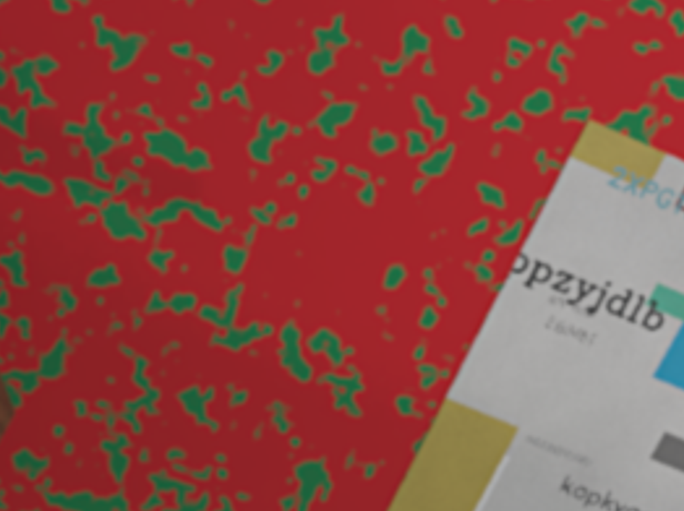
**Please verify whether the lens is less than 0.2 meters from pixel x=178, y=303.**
nope

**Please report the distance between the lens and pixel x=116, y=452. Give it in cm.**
25.4 centimeters

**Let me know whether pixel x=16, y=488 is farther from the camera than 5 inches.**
yep

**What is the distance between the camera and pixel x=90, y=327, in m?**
0.245 meters

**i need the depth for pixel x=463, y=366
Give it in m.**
0.251 meters

